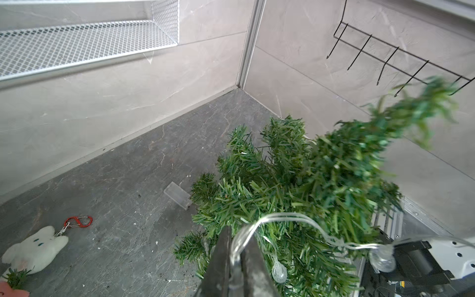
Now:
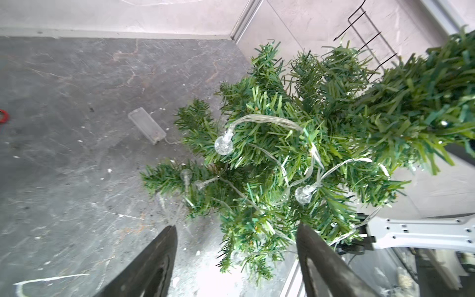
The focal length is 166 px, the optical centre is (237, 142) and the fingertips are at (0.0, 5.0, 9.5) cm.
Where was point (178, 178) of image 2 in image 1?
[200, 245]
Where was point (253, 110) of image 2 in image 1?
[224, 197]
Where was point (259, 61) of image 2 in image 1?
[232, 142]
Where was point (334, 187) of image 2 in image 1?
[317, 240]
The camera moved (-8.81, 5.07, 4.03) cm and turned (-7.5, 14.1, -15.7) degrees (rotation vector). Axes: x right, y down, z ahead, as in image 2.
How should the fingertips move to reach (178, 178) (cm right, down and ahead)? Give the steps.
Same point in image 1: (200, 245)
Lens distortion: small
With the camera's turn undone = (200, 245) rotated by (7.5, -14.1, 15.7) degrees = (133, 207)
Parallax in x = 133 − 178 = -45 px
Pixels from centre = 133 − 237 = -104 px
Depth = (focal length × move right − pixels from centre × move ahead) / parallax = (166 × (-8.81) − (-104) × 4.03) / (-45) = (-1462.46 − (-419.12)) / (-45) = -1043.34 / (-45) = 23.2 cm
Right of the camera ≈ -8.2 cm
Down from the camera ≈ 4.7 cm
From the fingertips = (right, down, depth) − fingertips = (-8.2, 4.7, 23.2) − (0.0, 5.0, 9.5) = (-8.2, -0.3, 13.7) cm
Would closing now pinch that exact spot? no
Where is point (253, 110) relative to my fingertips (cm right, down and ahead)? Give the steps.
Same point in image 1: (224, 197)
Lens distortion: small
With the camera's turn undone = (224, 197) rotated by (7.5, -14.1, 15.7) degrees = (171, 165)
Parallax in x = 171 − 253 = -82 px
Pixels from centre = 171 − 237 = -66 px
Depth = (focal length × move right − pixels from centre × move ahead) / parallax = (166 × (-8.81) − (-66) × 4.03) / (-82) = (-1462.46 − (-265.98)) / (-82) = -1196.48 / (-82) = 14.6 cm
Right of the camera ≈ 1.4 cm
Down from the camera ≈ -2.6 cm
From the fingertips = (right, down, depth) − fingertips = (1.4, -2.6, 14.6) − (0.0, 5.0, 9.5) = (1.4, -7.6, 5.1) cm
Would closing now pinch that exact spot? no
